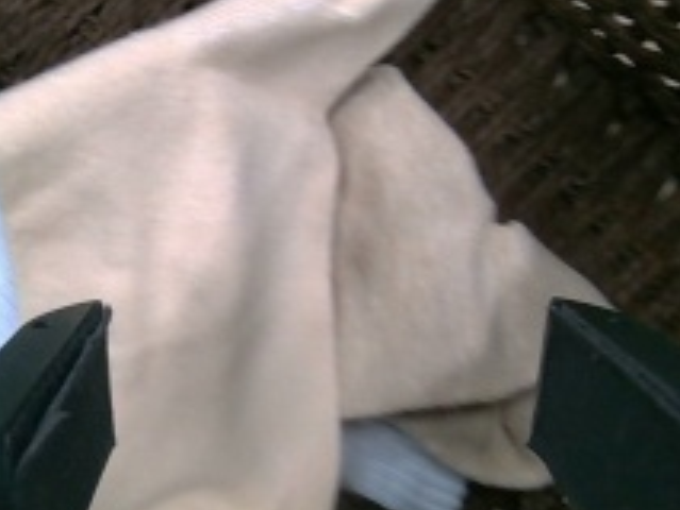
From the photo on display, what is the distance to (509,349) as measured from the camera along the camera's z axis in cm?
16.5

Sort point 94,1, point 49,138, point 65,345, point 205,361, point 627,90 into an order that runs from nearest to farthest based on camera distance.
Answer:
point 65,345
point 49,138
point 205,361
point 94,1
point 627,90

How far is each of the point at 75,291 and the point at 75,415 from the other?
6.2 cm

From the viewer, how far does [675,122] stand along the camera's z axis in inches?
8.11

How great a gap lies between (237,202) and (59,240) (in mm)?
36

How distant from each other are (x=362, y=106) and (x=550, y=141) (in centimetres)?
6.4

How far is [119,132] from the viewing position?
12.7cm

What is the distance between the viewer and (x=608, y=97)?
0.689 ft

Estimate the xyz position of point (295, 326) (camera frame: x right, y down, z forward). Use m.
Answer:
(-0.011, 0.017, 0.161)

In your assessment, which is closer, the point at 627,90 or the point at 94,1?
the point at 94,1

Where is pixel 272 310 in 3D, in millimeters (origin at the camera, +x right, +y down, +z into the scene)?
(-16, 13, 158)

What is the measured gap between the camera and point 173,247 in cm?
13.6

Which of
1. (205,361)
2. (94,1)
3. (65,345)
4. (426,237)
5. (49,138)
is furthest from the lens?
(94,1)

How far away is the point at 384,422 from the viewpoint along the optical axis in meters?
0.17

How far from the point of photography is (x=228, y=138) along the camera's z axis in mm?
137

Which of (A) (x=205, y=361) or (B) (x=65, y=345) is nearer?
(B) (x=65, y=345)

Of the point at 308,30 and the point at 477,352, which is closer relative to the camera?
the point at 308,30

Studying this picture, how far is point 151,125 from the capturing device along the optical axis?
12.9 centimetres

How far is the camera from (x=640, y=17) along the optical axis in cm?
18.6

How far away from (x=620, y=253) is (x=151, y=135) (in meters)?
0.14

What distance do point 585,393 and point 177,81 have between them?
8.8 cm

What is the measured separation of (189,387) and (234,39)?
0.07 meters

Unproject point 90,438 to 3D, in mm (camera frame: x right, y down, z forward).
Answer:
(-32, 23, 85)
